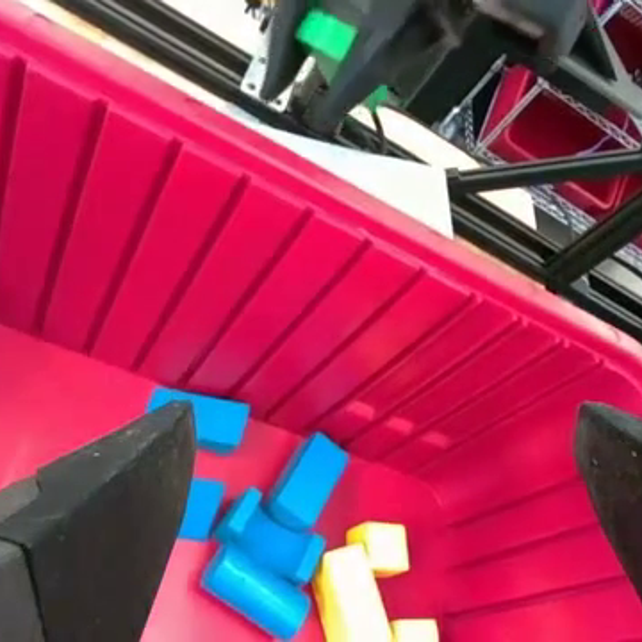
The lateral shift required before the jaws line up with the yellow block near (348,596) is 0.2 centimeters left.
From the fingertips, the distance to the small blue block near (205,496) comes to 27.5 centimeters.
To be in line with the plain blue block near (268,600), the fingertips should slide 4.9 centimeters left.
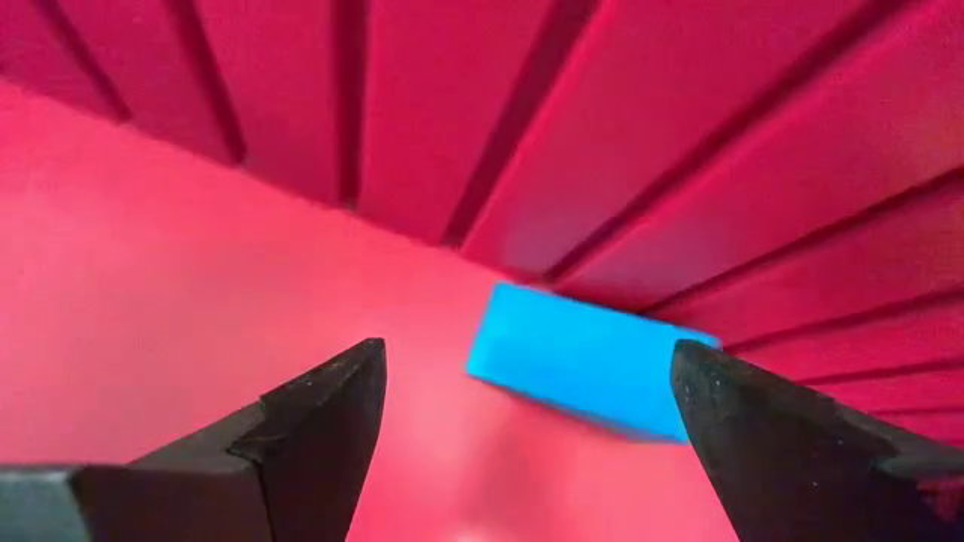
The lateral shift required before the jaws line up with the small blue block is 1.6 centimeters right.
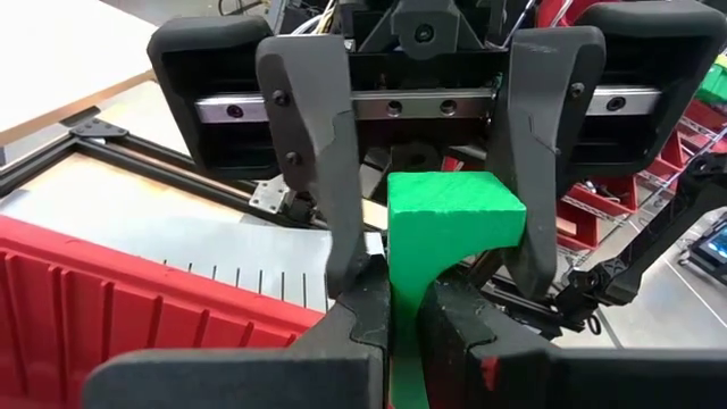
The lateral shift required before the jaws line up with the long green block is 1.0 centimeters right.
